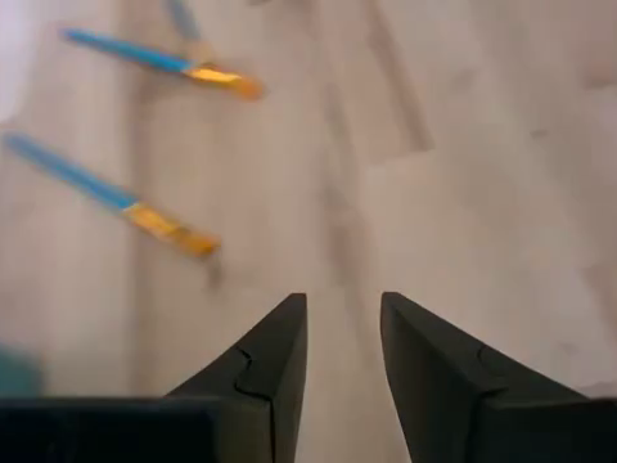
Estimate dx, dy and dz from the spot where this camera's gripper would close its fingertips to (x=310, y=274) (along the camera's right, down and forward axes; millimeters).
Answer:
(-9, 2, 100)

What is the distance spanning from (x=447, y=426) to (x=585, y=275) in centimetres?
15.7

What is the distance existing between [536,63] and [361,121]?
0.105m

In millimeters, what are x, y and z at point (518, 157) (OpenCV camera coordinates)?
(109, -38, 216)

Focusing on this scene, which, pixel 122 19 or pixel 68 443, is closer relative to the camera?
pixel 68 443

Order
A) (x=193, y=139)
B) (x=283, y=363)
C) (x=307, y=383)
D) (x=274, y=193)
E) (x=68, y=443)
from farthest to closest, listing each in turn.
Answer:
(x=193, y=139) > (x=274, y=193) > (x=307, y=383) > (x=283, y=363) > (x=68, y=443)

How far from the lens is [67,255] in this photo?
0.786 feet

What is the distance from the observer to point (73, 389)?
0.206 meters

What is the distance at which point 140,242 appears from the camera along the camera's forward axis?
9.24 inches

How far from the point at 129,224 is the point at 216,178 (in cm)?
5.7

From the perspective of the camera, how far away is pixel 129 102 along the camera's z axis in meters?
0.283

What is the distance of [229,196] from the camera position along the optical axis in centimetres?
23.8

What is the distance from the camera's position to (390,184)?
22.3 centimetres

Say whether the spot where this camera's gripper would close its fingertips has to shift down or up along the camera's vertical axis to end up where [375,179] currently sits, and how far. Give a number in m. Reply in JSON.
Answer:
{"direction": "up", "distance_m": 0.048}

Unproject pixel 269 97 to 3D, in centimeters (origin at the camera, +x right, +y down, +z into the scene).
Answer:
(-2.5, -8.5, 26.3)

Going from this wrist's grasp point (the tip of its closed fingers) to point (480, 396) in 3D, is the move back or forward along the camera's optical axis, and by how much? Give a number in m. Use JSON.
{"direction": "back", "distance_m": 0.051}

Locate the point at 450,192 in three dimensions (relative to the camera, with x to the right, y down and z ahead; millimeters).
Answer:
(73, -20, 215)

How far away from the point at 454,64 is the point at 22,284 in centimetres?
28.3

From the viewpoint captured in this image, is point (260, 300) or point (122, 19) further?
point (122, 19)

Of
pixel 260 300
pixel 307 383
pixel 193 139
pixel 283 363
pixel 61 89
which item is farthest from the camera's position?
pixel 61 89

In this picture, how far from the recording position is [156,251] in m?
0.230

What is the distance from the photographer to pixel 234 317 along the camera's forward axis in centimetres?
20.7

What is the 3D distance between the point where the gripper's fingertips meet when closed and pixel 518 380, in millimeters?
52

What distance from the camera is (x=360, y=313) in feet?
0.649

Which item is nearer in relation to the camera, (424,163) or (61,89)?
(424,163)

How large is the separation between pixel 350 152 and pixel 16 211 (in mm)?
212

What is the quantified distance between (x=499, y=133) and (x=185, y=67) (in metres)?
0.203
